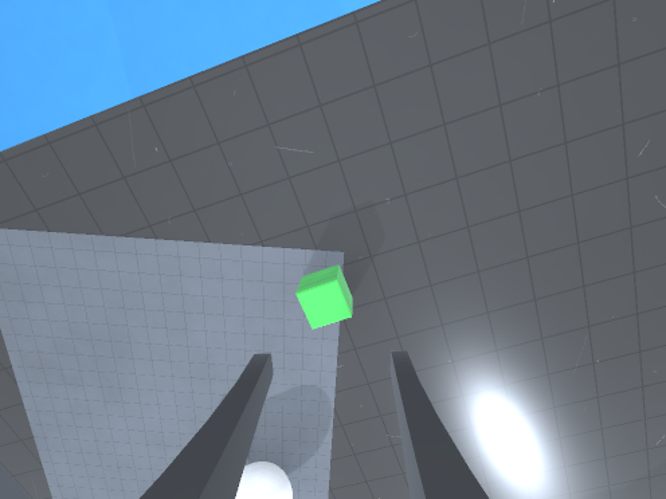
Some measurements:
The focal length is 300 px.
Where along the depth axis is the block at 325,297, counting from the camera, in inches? The block at 325,297 sits about 7.4 inches away.
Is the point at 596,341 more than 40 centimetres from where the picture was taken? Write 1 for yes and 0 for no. 0
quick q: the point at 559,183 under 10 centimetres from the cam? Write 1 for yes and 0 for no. 0
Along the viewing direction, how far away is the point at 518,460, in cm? Maybe 25.7 centimetres.
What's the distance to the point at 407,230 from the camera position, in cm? It's roughly 19.8 centimetres from the lens.
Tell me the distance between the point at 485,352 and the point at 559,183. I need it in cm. Around 13.0 centimetres, point to point.
